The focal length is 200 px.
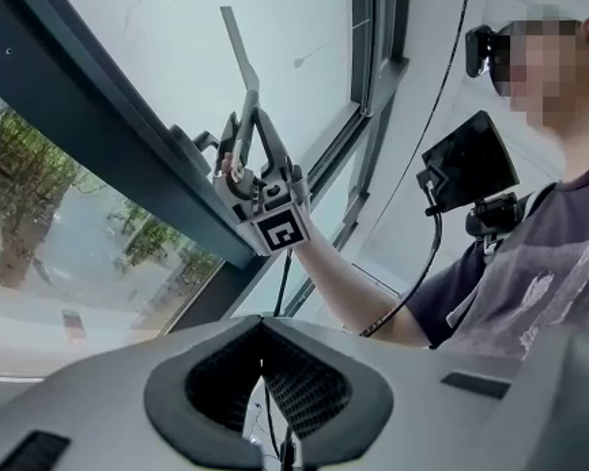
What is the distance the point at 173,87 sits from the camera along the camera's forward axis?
22.7cm

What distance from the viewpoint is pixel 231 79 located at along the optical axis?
1.001 feet

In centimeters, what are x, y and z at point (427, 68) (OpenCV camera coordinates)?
(91.7, -104.1, 100.3)

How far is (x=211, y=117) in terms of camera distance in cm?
31.9

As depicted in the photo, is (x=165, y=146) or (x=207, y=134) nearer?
(x=165, y=146)

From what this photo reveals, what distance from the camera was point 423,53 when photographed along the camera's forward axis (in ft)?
3.040

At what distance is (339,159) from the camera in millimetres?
769

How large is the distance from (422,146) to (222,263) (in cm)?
187.5

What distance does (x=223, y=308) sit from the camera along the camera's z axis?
24.80 inches

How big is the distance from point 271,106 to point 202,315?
665mm

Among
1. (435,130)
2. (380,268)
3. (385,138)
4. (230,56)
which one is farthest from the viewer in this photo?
(380,268)

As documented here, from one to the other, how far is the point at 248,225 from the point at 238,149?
9.4cm

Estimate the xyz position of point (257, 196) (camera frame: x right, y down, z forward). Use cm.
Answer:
(-4.4, -4.7, 24.0)

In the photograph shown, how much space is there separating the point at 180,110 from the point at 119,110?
0.432ft

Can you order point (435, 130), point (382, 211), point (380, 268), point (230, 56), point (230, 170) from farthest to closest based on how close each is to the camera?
point (380, 268) > point (382, 211) > point (435, 130) > point (230, 56) > point (230, 170)

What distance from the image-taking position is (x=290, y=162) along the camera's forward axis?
280 millimetres

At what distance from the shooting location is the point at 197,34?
0.202 meters

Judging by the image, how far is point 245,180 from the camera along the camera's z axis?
23.6cm

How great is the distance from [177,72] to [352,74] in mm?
746

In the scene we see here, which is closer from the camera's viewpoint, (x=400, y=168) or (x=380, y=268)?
(x=400, y=168)

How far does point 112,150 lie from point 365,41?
79.7 centimetres

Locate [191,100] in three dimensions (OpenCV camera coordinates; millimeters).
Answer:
(-162, -221, 264)

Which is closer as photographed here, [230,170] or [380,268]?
[230,170]
